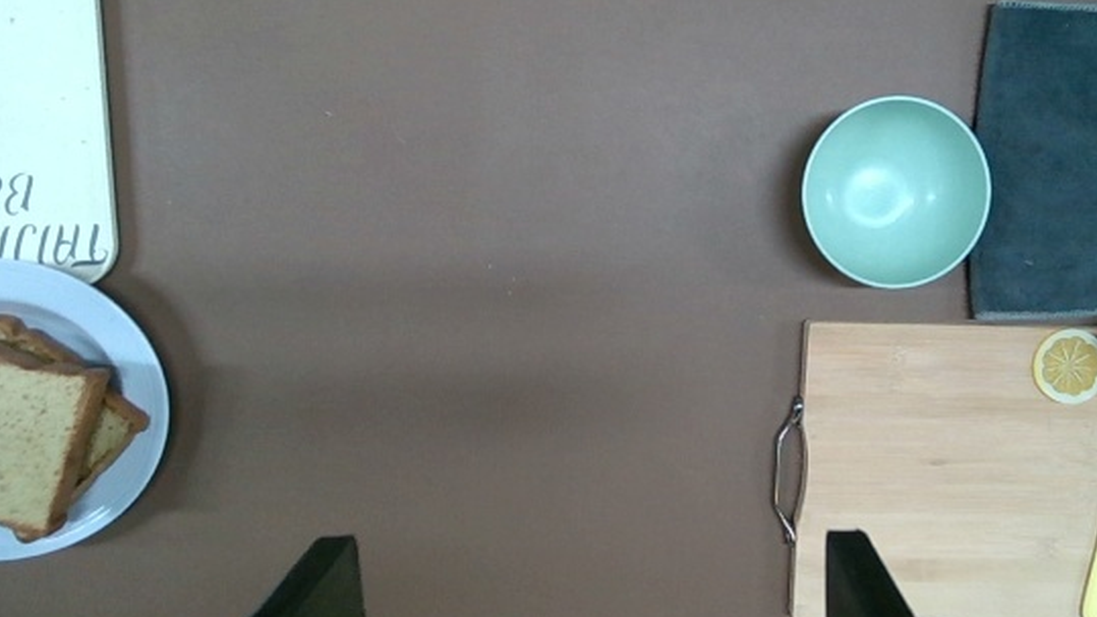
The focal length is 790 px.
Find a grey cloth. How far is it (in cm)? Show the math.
Pixel: (1061, 62)
Endpoints: (1041, 319), (1066, 4)
Apparent size = √((1066 - 1041)² + (319 - 4)²) = 316 px
Real size ≈ 23.9 cm
Depth = focal length · real size / apparent size = 790 · 23.9 / 316 = 59.8 cm
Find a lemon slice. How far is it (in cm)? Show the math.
Pixel: (1071, 365)
Endpoints: (1054, 399), (1088, 332)
Apparent size = √((1088 - 1054)² + (399 - 332)²) = 75 px
Real size ≈ 5.7 cm
Depth = focal length · real size / apparent size = 790 · 5.7 / 75 = 60.0 cm
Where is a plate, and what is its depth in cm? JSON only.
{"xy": [58, 304], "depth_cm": 56.0}
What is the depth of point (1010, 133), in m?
0.594
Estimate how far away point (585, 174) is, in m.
0.589
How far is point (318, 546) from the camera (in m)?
0.141
